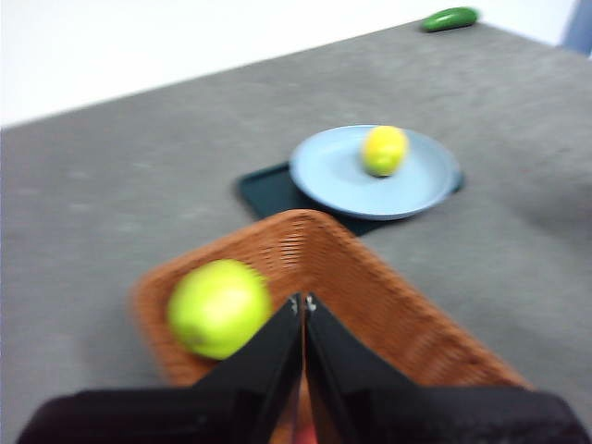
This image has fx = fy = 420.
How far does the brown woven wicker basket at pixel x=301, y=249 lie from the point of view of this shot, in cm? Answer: 43.0
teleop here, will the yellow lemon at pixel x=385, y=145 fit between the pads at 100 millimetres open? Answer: Yes.
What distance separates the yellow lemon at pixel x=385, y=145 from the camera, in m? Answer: 0.526
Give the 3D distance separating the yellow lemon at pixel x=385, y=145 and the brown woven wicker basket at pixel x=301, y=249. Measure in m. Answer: 0.189
